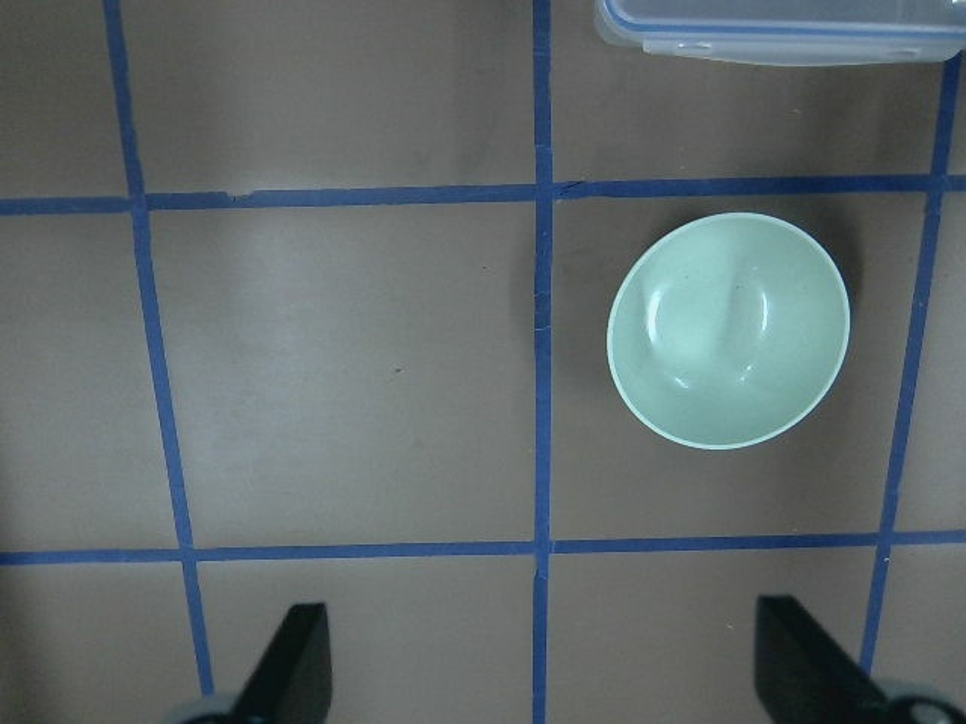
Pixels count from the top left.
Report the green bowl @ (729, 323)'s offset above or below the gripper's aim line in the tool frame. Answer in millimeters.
50 millimeters up
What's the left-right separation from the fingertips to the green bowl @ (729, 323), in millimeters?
141 millimeters to the right
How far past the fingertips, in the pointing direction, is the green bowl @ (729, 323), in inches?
11.4 inches
